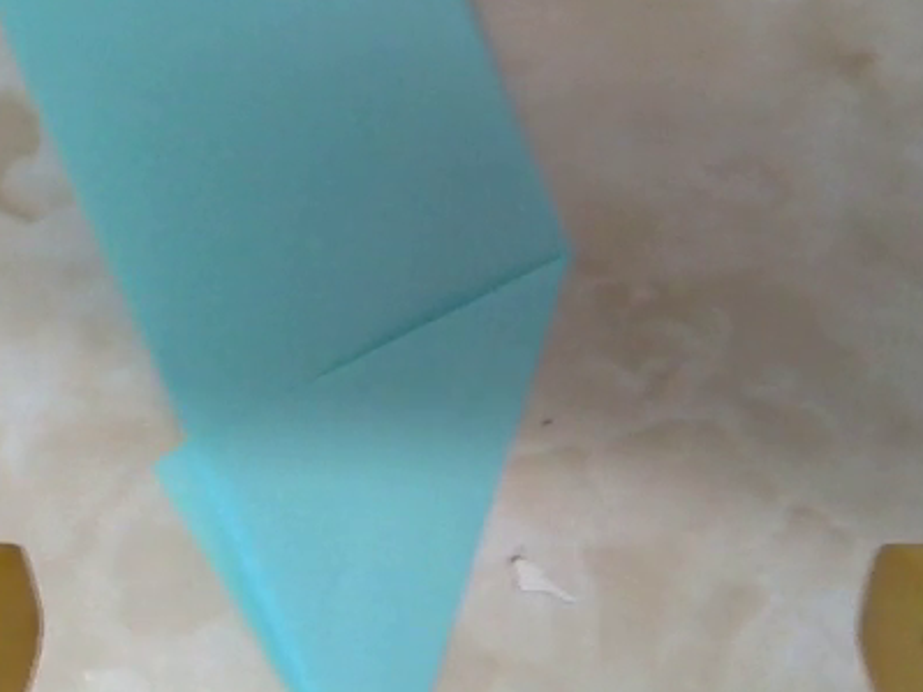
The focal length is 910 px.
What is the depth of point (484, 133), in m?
0.21
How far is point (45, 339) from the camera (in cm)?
19.5
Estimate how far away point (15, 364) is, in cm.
19.4
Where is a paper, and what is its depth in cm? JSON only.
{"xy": [257, 70], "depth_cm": 19.1}
